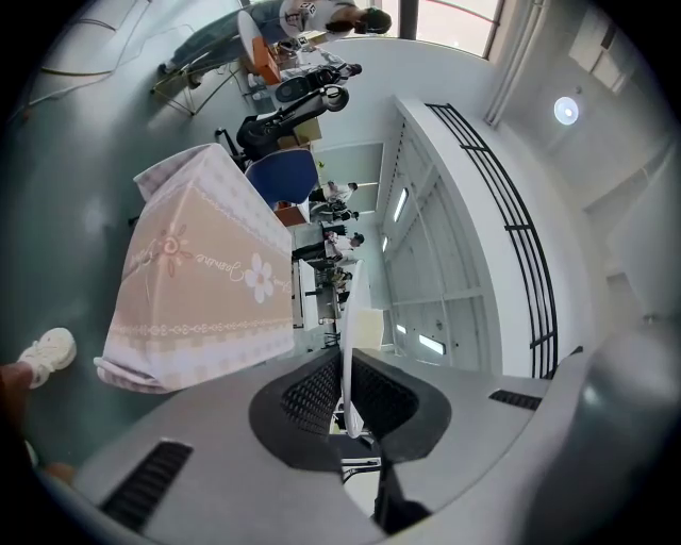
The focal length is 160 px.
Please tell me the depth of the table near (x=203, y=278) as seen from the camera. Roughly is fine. 29cm
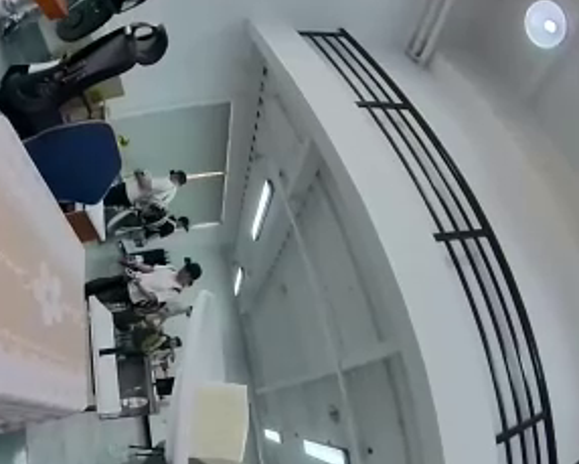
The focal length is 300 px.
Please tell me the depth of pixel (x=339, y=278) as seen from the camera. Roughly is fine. 310cm
